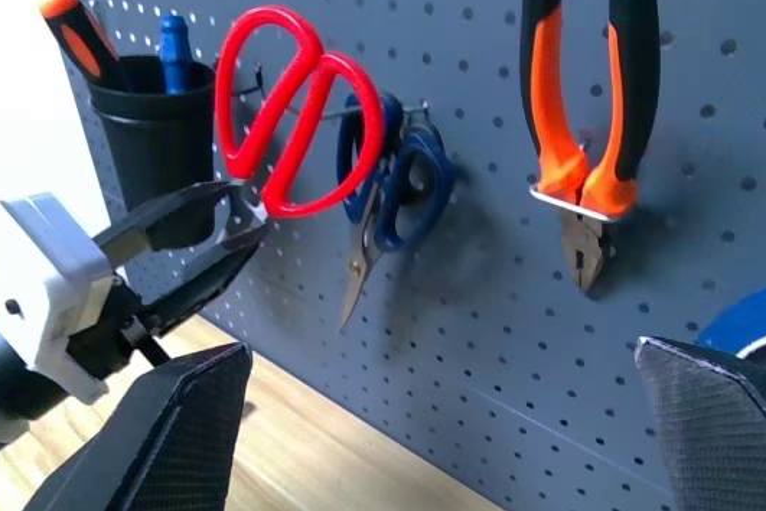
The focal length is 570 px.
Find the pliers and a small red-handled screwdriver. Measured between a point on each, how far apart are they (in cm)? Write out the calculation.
Pliers: pixel (596, 197), depth ≈ 24.6 cm
Small red-handled screwdriver: pixel (77, 31), depth ≈ 31.8 cm
Gap across the image ≈ 28.8 cm
Depth gap = 31.8 − 24.6 = 7.2 cm
Distance = √(gap across the image² + depth gap²) = √(28.8² + 7.2²) = 29.7 cm
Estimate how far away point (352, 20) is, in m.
0.327
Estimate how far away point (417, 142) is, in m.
0.306
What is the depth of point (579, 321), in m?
0.328
